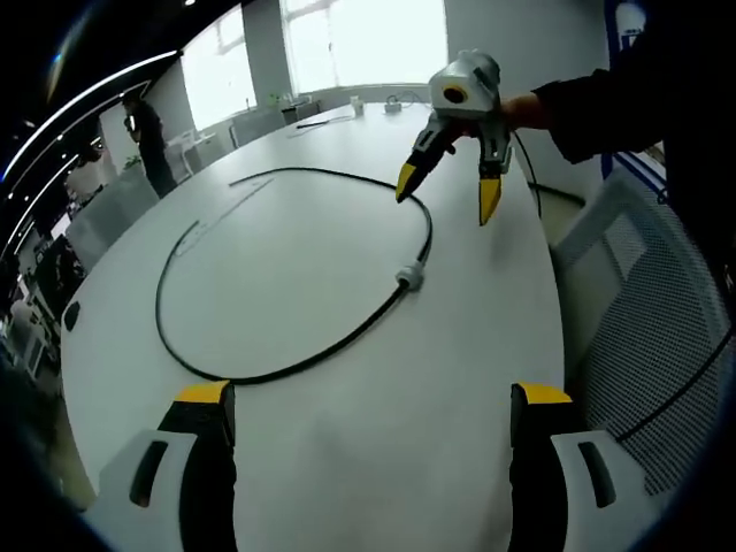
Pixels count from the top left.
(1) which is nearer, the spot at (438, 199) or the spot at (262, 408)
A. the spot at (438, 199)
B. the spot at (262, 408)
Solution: B
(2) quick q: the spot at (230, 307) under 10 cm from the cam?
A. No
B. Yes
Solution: A
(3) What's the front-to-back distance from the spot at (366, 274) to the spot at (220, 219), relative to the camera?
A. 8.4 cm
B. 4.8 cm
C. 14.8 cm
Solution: C
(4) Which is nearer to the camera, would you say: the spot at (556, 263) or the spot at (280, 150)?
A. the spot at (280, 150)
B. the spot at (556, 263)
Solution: B
